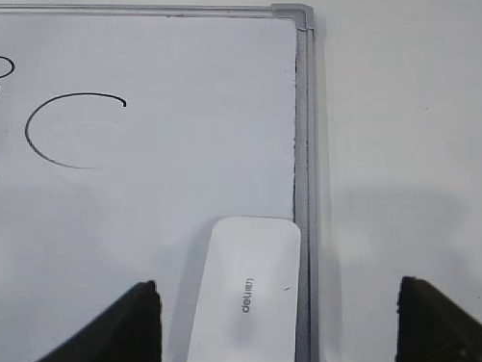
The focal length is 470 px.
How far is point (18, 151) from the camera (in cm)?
39.9
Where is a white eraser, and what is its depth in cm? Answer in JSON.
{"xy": [246, 317], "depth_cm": 27.7}
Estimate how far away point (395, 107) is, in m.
0.431
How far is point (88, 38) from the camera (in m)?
0.491
